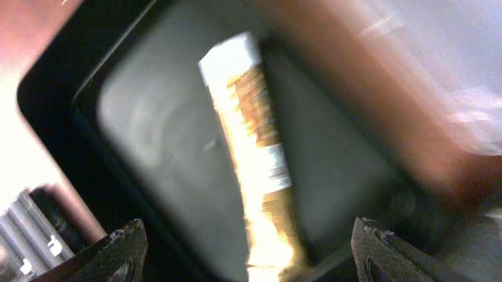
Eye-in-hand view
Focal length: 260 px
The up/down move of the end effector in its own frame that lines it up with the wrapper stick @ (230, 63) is 4.1 cm up.
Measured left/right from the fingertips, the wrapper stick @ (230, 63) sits 1.5 cm left.
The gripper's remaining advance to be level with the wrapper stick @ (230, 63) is 12.6 cm.
